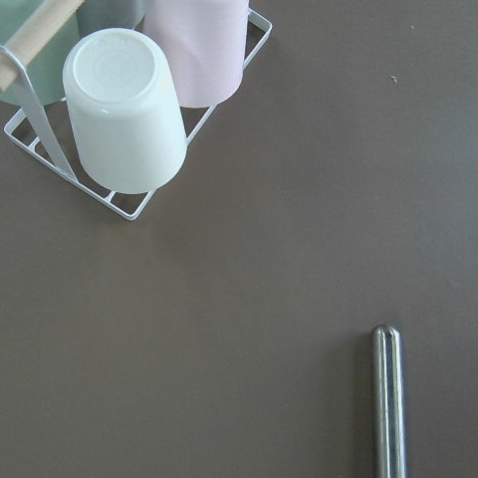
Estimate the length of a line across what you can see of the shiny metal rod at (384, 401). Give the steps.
Physical span ≈ 2.2 cm
Endpoints: (374, 402), (403, 401)
Apparent span = √((403 − 374)² + (402 − 401)²) = 29 px
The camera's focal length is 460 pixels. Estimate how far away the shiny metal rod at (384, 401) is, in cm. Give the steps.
Depth = focal length × physical span ÷ apparent span = 460 × 2.2 ÷ 29 = 34.9 cm
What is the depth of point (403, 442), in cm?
36.4
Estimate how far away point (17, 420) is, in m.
0.356
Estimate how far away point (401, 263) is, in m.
0.412
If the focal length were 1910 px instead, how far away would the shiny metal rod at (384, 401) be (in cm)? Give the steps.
Depth = focal length × physical span ÷ apparent span = 1910 × 2.2 ÷ 29 = 144.9 cm
